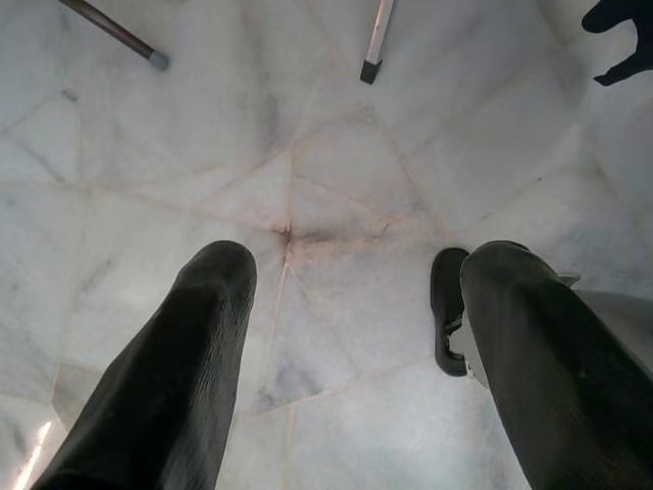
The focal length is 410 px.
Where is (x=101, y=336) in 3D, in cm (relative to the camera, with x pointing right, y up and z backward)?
(-38.9, -15.3, -69.9)

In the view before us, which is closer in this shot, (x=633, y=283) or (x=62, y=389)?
(x=633, y=283)

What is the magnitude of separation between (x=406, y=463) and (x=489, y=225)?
1.284ft

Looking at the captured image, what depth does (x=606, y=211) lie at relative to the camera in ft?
1.987

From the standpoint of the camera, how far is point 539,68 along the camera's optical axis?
0.610 m

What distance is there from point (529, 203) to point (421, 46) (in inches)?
11.27

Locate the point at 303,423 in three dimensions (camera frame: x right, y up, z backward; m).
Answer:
(-0.042, -0.282, -0.660)

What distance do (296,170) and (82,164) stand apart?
0.372 meters

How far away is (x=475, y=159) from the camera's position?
2.037 feet

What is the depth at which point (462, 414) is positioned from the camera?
2.074ft

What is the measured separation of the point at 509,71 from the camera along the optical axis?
0.614 m

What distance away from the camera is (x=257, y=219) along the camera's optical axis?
0.660 metres

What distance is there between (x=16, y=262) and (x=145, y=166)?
0.292 m

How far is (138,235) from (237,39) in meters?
0.357

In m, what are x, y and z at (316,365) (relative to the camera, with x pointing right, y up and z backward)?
(-0.020, -0.189, -0.655)

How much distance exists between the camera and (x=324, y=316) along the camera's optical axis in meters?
0.651

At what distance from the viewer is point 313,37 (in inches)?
25.27

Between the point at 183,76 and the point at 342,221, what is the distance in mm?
352

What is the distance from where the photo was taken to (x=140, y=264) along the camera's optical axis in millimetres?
687
